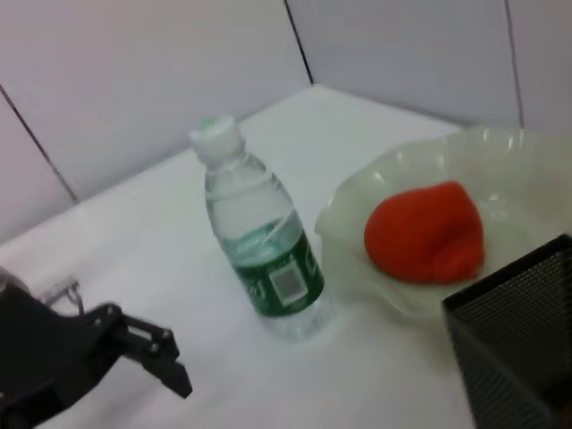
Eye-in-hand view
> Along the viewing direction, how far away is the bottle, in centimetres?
36.4
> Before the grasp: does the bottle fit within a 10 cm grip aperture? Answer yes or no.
yes
